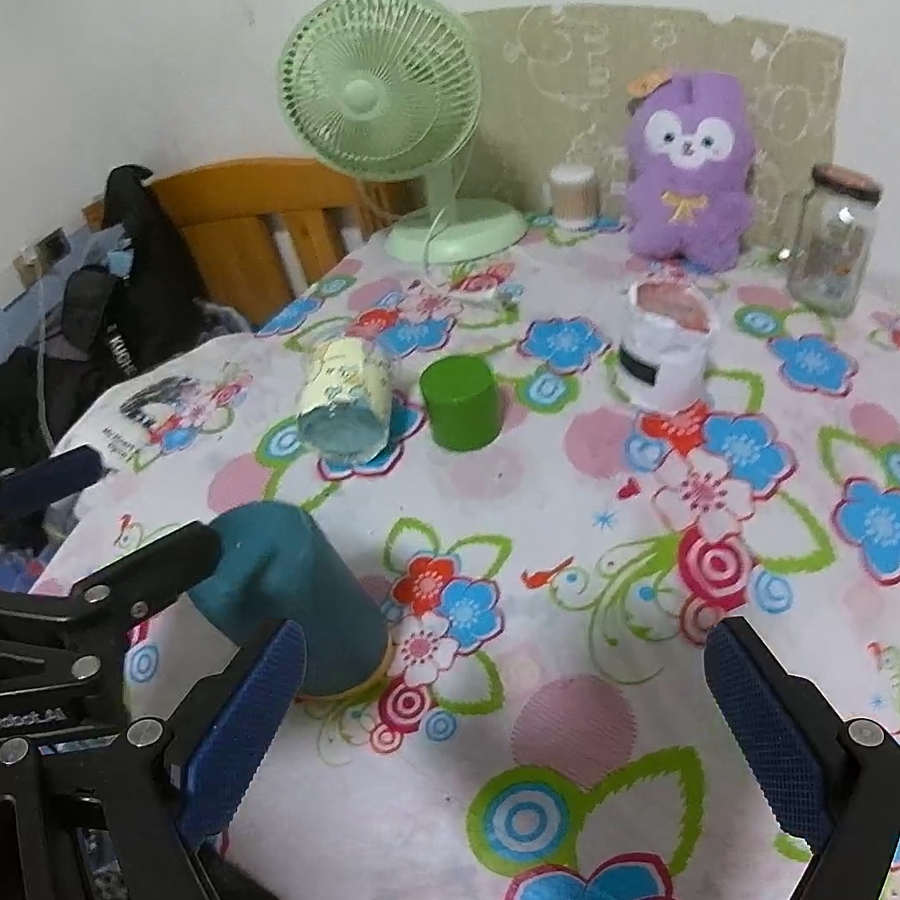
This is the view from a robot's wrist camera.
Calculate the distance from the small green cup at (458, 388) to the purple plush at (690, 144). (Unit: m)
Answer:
It's about 0.365 meters.
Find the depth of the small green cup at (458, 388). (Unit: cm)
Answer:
About 33.2 centimeters.
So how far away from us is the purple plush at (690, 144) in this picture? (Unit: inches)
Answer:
It's roughly 16.9 inches from the lens.
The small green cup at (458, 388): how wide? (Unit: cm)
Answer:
It's about 4.7 centimeters across.
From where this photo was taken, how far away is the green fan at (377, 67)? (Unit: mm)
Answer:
Estimated at 357 millimeters.
